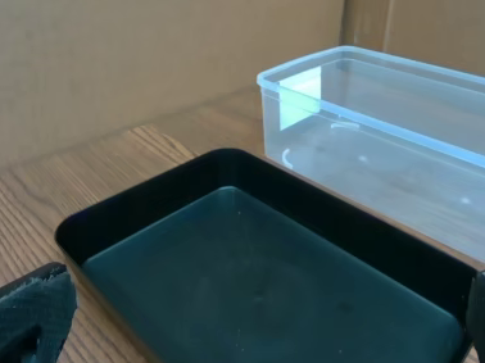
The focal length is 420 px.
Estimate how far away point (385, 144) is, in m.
0.356
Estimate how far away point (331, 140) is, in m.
0.398
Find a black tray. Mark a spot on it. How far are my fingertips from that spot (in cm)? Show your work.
Where the fingertips would meet: at (269, 287), depth ≈ 9.5 cm
Black tray: at (267, 280), depth ≈ 32.4 cm
Forward = object depth − fingertip depth = 32.4 − 9.5 = 22.9 cm
Right of the fingertips ≈ -0.4 cm
Down from the fingertips ≈ 7.5 cm
Total distance = √(forward² + right² + down²) = √(22.9² + (-0.4)² + 7.5²) = 24.1 cm
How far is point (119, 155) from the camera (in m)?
0.487
